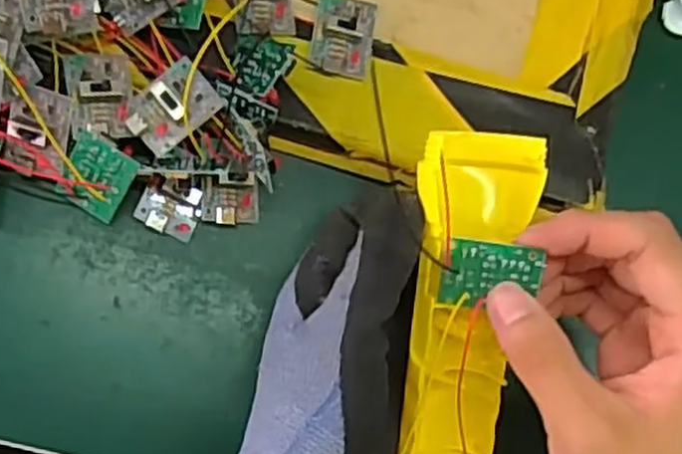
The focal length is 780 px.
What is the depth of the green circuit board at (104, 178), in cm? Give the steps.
Edge pixels: (110, 141), (76, 206)
True size ≈ 3.0 cm
Size in the image = √((110 - 76)² + (206 - 141)²) = 73 px
Distance = focal length · true size / size in the image = 780 · 3.0 / 73 = 32.1 cm
